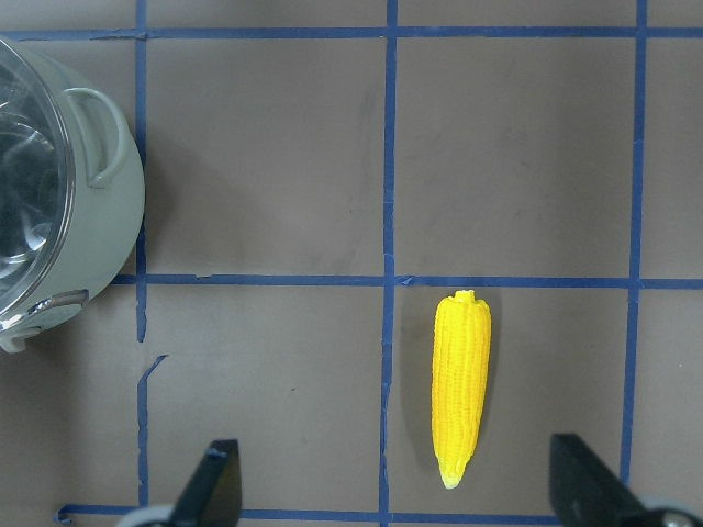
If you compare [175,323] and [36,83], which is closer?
[36,83]

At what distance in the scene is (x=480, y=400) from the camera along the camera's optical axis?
1.536ft

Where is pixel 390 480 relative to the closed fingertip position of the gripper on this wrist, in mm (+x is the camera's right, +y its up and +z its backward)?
(25, -157, -348)

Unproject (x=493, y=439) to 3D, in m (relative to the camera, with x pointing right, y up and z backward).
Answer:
(0.139, -0.172, -0.503)

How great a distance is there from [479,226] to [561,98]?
0.471 ft

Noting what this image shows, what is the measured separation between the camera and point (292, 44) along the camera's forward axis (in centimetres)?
48.7

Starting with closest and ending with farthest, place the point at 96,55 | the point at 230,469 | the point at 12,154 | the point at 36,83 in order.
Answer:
1. the point at 230,469
2. the point at 36,83
3. the point at 12,154
4. the point at 96,55

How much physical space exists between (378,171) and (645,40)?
280 mm

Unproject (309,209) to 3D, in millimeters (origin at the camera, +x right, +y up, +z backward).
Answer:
(-43, 55, -496)

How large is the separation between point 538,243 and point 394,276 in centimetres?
14.2

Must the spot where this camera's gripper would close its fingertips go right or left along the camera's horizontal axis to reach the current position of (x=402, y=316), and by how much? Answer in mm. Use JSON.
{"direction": "right", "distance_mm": 36}

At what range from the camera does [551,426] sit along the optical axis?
1.645ft

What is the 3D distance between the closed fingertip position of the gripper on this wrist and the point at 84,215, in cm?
32.0

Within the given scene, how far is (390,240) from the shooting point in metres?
0.50

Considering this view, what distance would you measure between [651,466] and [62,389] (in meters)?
0.59

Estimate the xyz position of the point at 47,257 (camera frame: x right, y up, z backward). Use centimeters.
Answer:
(-22.1, 0.6, -36.9)

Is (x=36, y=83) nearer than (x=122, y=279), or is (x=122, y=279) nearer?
(x=36, y=83)

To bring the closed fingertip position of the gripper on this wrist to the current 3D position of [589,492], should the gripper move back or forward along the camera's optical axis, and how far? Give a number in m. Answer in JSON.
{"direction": "back", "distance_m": 0.040}

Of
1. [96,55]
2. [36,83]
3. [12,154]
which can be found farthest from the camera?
[96,55]

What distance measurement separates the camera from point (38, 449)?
0.52 metres

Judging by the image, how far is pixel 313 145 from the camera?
1.616 ft

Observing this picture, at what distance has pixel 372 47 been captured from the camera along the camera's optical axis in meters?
0.49

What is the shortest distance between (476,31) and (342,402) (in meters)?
0.38

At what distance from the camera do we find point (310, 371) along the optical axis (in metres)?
0.51

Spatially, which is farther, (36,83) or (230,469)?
(36,83)

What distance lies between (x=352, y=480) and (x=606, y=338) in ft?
0.94

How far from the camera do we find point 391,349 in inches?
19.74
